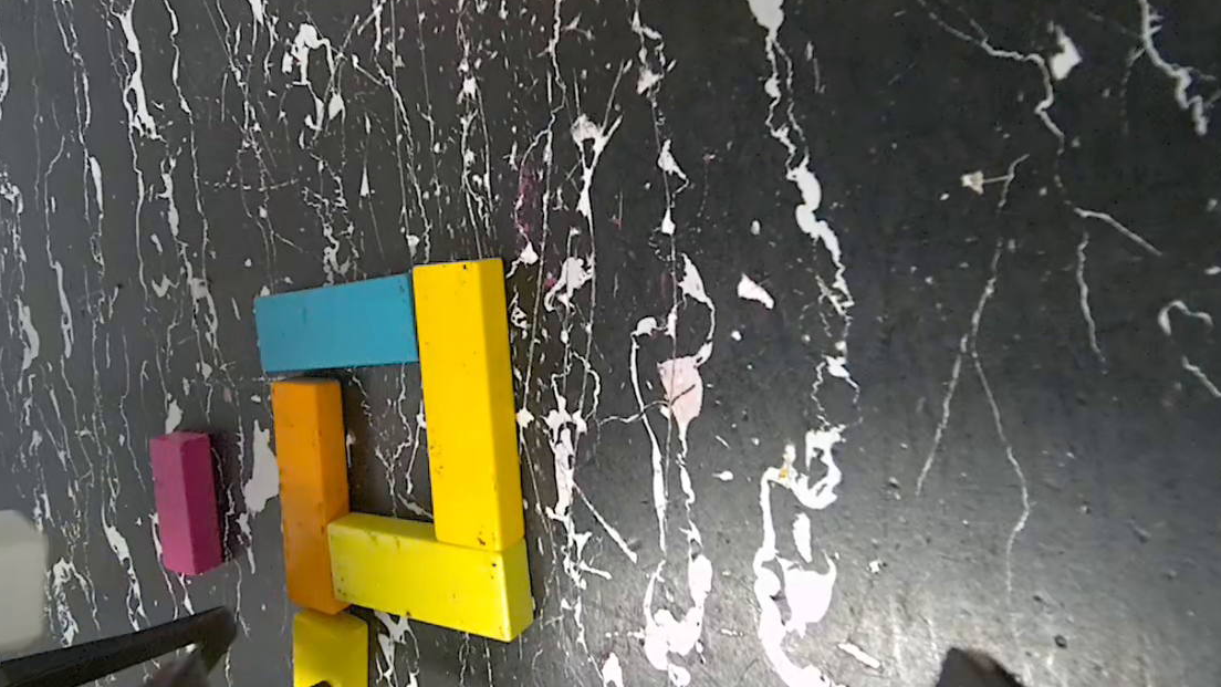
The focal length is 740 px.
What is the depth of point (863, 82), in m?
0.188
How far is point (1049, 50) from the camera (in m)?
0.166
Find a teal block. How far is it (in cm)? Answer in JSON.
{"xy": [337, 324], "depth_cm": 28.1}
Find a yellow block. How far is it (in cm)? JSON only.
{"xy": [455, 586], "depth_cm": 25.6}
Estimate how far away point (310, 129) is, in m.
0.304
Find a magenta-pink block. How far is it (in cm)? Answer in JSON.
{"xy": [183, 458], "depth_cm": 34.8}
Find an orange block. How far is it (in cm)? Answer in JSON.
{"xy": [308, 403], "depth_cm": 29.4}
